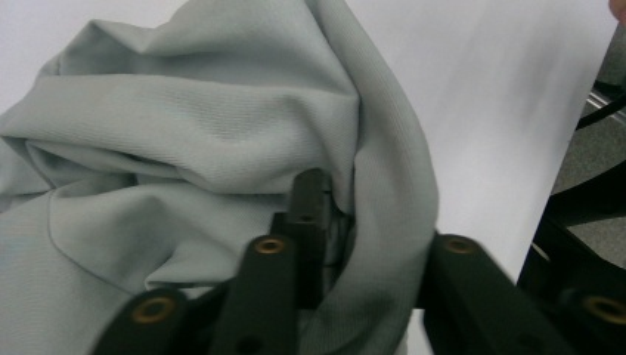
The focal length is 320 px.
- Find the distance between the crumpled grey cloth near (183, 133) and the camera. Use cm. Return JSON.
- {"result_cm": 11.2}
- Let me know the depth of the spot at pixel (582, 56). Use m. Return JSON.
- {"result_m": 0.275}
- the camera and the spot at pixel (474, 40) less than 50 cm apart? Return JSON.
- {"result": true}
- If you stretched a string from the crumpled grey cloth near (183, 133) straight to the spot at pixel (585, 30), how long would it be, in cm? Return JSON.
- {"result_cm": 35.1}
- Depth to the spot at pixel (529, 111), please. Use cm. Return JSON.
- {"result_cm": 25.5}
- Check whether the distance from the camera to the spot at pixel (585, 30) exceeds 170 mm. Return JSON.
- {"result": true}
